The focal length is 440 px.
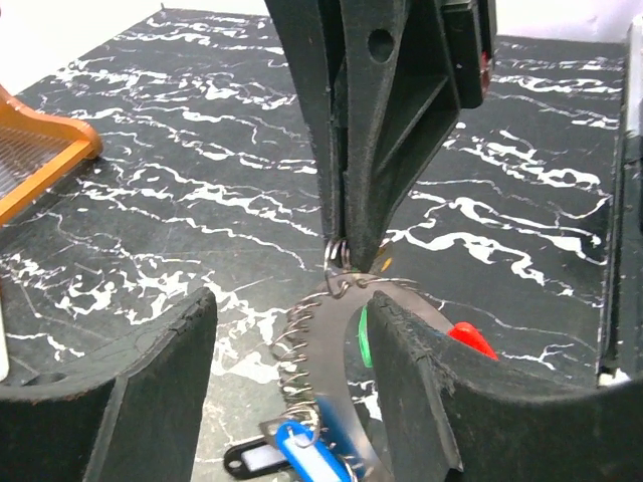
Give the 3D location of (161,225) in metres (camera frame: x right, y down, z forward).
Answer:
(-0.136, -0.013, 0.362)

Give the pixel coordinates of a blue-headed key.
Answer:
(311,452)

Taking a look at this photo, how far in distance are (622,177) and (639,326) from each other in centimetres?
14.9

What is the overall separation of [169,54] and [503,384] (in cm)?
66.6

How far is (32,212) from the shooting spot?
0.388 metres

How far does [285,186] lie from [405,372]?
0.302 m

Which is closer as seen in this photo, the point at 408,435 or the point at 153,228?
the point at 408,435

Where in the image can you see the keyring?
[329, 351]

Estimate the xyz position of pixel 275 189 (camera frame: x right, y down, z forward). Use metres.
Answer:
(-0.041, -0.046, 0.384)

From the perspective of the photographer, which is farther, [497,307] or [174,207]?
[174,207]

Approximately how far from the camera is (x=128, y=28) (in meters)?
0.704

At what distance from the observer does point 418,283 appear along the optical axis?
0.303 meters

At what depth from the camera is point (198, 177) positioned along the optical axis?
15.96 inches

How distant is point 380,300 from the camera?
0.422ft

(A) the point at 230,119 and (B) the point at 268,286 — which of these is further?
(A) the point at 230,119

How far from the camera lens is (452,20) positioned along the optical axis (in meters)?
0.148

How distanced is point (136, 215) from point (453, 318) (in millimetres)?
274

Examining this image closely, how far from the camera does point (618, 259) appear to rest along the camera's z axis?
30.8 centimetres

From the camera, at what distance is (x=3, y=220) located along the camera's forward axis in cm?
35.5
